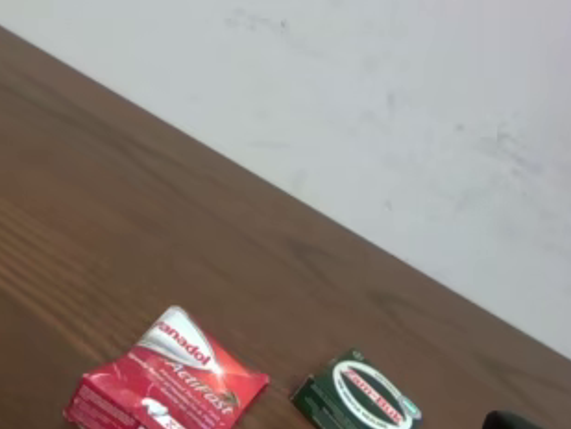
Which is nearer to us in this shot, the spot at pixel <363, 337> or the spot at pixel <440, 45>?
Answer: The spot at pixel <363, 337>.
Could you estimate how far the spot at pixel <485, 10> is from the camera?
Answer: The spot at pixel <485, 10> sits about 55.4 centimeters away.
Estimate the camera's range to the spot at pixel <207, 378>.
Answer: Its depth is about 30.5 centimeters.
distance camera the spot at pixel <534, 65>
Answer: That's 56.1 centimeters.
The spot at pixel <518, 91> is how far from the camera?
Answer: Looks like 57.1 centimeters.
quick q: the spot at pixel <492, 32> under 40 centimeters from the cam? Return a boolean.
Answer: False
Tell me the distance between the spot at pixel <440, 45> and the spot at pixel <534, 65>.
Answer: It's about 7.9 centimeters.
